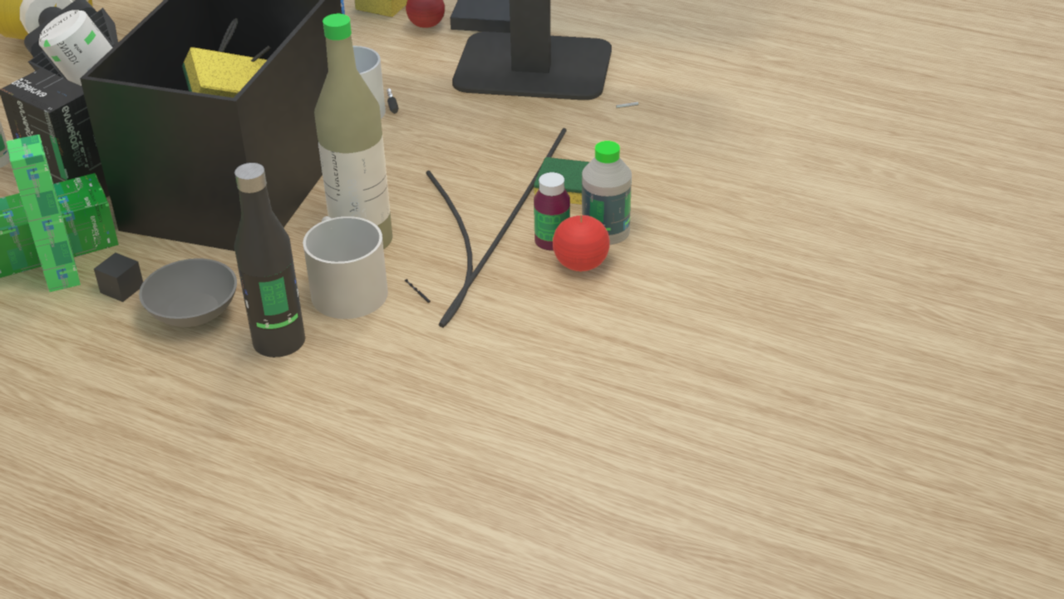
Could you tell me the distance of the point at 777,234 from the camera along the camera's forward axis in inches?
68.37

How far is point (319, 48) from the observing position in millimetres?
1780

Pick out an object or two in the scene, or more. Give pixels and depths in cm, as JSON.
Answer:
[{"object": "monitor", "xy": [533, 59], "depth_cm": 202.4}, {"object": "plug", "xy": [392, 102], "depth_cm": 197.3}]

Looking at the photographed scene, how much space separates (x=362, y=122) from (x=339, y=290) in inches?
7.65

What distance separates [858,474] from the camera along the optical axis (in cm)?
141.7

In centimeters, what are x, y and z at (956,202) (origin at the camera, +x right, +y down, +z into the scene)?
(54.0, -12.3, 178.2)

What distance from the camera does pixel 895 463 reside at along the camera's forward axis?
4.684ft

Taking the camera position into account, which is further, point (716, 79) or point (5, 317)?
point (716, 79)

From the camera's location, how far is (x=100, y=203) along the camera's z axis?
66.92 inches

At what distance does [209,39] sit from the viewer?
1900 mm

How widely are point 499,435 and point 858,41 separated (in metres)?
0.986

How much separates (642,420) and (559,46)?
79.9 cm

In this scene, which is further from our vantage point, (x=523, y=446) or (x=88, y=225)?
(x=88, y=225)

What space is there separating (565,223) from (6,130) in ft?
2.769

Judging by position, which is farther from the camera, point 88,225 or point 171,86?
point 171,86

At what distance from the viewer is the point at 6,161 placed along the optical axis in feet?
6.199

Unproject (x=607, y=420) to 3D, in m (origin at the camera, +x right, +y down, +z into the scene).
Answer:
(0.080, 0.128, 1.485)

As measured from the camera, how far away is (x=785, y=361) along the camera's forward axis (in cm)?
155.2
